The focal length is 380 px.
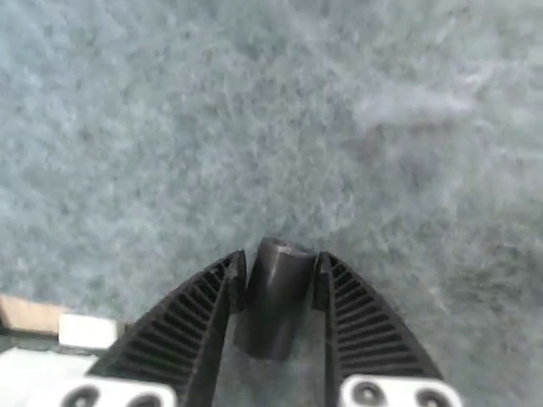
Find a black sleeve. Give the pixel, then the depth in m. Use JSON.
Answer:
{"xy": [273, 296], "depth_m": 0.118}

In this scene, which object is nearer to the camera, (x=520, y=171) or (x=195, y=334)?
(x=195, y=334)

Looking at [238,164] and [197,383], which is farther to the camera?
[238,164]

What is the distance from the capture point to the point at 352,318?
0.098 metres

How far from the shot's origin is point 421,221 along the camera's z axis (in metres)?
0.130

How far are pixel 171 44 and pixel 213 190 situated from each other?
56 millimetres

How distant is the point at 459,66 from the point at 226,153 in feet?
0.281

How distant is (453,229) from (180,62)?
113 millimetres

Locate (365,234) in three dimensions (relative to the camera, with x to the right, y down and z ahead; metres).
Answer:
(0.030, 0.011, 0.132)

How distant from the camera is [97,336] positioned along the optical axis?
0.443 ft

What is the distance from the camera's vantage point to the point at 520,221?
0.127 metres

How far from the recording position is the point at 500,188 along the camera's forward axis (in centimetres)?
12.8

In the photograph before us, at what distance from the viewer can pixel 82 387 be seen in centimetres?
7.3

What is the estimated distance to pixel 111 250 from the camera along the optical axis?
0.140 metres

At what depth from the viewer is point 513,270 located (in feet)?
0.417

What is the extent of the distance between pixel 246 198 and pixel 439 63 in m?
0.081

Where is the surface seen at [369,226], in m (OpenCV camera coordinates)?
(0.031, 0.008, 0.132)
